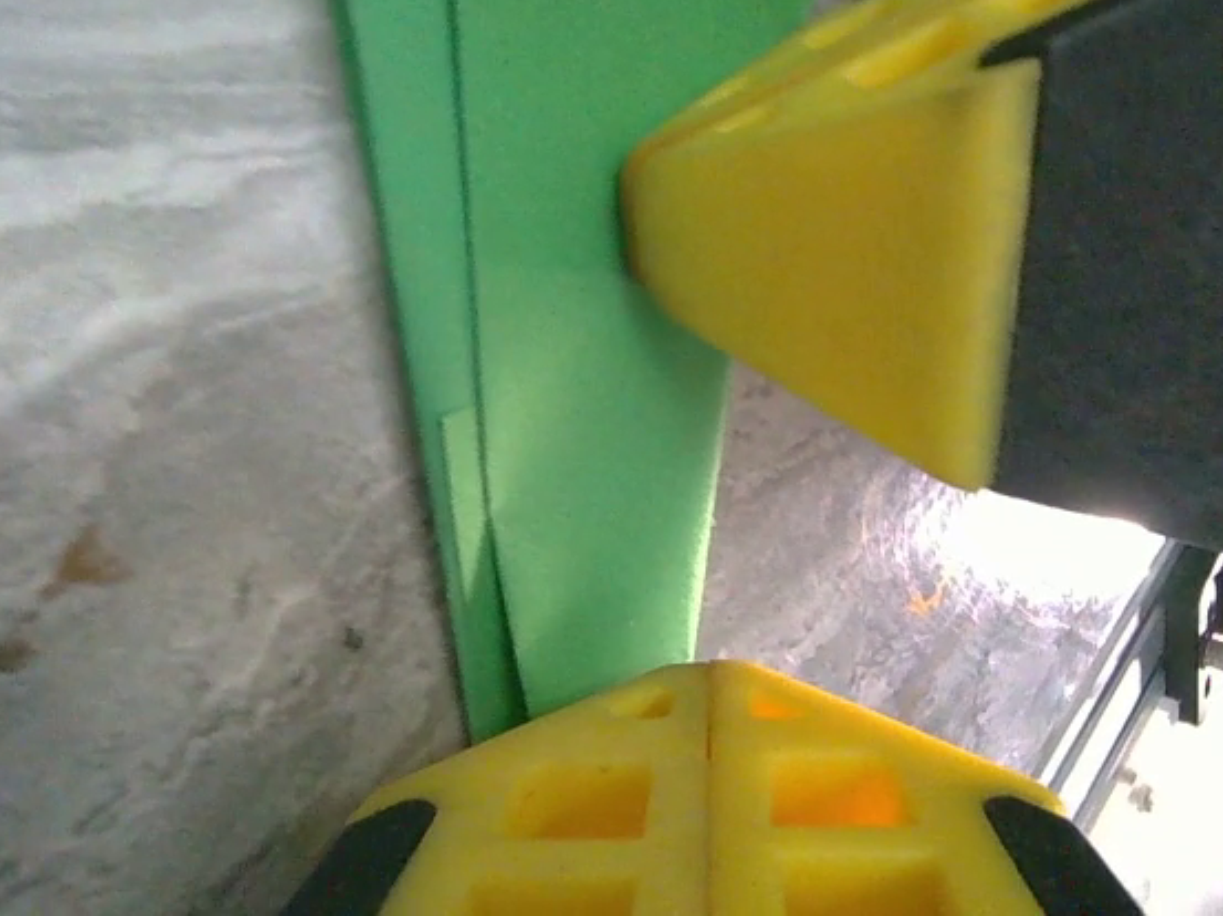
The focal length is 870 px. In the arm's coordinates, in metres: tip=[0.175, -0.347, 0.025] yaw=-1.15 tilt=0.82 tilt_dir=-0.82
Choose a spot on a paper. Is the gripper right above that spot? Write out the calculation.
Paper: pixel (582, 297)
Where the gripper would land: (641, 677)
Gap right in the picture ≈ -0.007 m
Gap up in the picture ≈ 0.045 m
Picture right, in the arm's axes = (cos(yaw), sin(yaw)) = (cos(-1.15), sin(-1.15)) = (0.408, -0.913)
Picture up, in the arm's axes = (-sin(yaw), cos(yaw)) = (0.913, 0.408)
Move = gap right × picture right + gap up × picture up = -0.007 × (0.408, -0.913) + 0.045 × (0.913, 0.408) = (0.038, 0.025) m
Goal = tip + move = (0.175, -0.347) + (0.038, 0.025) = (0.213, -0.322) m
Distance to move = √(0.038² + 0.025²) = 0.045 m
Lined up (within 0.02 m)? 0.045 ≥ 0.02, so no
